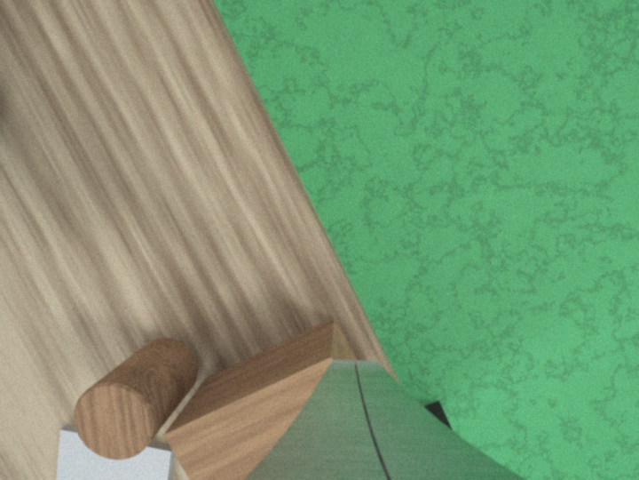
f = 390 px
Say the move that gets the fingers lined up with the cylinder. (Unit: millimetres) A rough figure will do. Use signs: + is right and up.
[-99, -34]
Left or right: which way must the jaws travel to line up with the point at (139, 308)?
left
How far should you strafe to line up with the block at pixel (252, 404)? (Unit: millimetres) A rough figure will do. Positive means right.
-44
